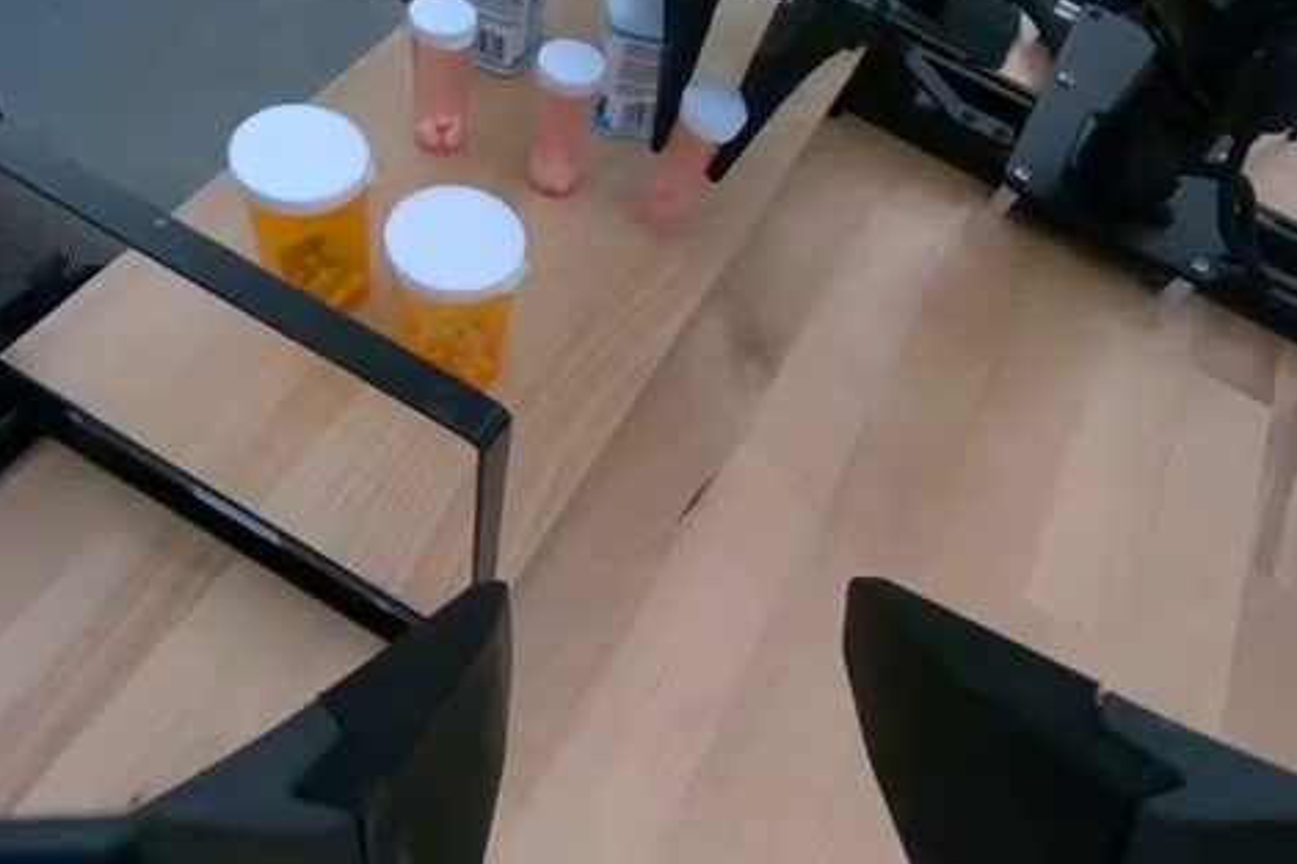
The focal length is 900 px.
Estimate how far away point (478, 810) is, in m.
0.086
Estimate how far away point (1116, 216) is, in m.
0.494
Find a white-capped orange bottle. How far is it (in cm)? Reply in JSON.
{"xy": [572, 64], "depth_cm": 34.7}
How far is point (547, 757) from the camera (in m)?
0.324
